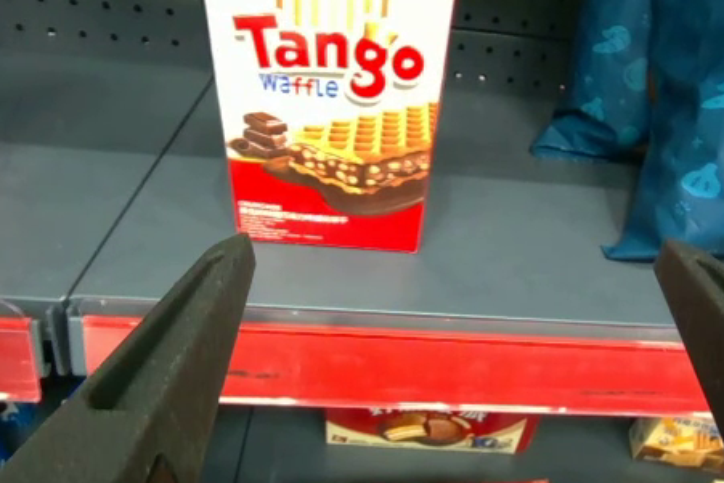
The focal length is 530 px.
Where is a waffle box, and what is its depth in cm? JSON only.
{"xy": [379, 427], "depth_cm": 68.4}
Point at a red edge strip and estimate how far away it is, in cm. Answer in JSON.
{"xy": [333, 366], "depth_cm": 27.5}
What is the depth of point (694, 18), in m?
0.311
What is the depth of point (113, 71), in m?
0.458
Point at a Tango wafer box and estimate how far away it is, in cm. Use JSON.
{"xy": [329, 45], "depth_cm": 24.1}
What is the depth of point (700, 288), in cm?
10.7
